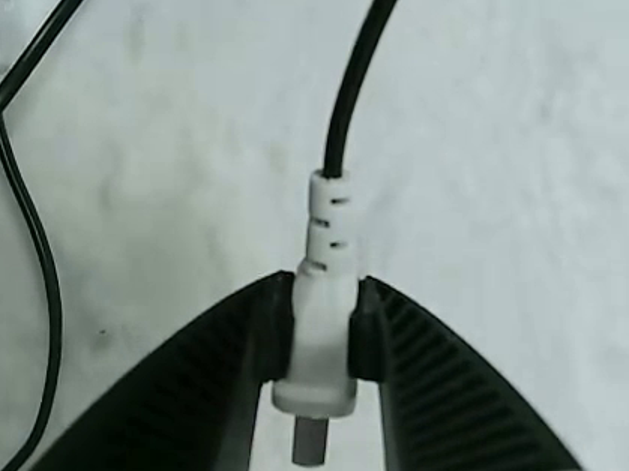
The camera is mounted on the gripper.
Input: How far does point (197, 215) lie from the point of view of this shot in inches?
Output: The camera is 9 inches from point (197, 215).
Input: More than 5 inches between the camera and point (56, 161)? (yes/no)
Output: Yes.
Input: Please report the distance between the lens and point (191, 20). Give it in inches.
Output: About 9 inches from the camera.
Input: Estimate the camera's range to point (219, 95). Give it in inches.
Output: Close to 9 inches.
